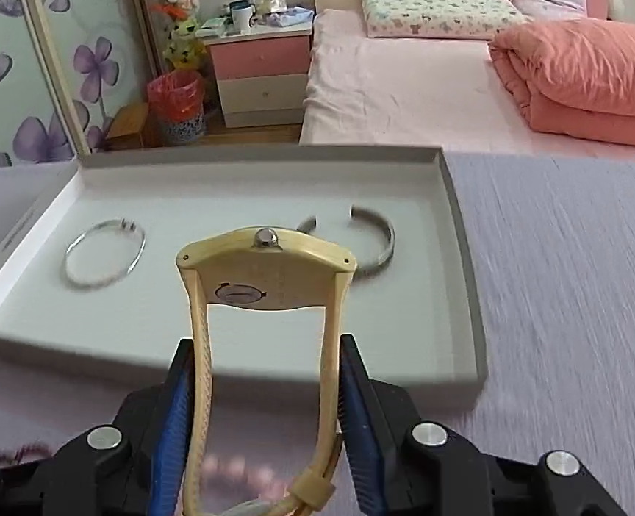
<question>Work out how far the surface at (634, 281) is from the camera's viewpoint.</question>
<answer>264 mm</answer>
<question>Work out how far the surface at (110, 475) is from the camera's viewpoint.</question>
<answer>66 mm</answer>
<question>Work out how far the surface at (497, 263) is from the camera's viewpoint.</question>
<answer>289 mm</answer>
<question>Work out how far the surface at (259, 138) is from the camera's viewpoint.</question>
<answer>1925 mm</answer>
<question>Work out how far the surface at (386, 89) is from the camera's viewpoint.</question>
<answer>1222 mm</answer>
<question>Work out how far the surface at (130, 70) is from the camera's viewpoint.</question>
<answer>1895 mm</answer>
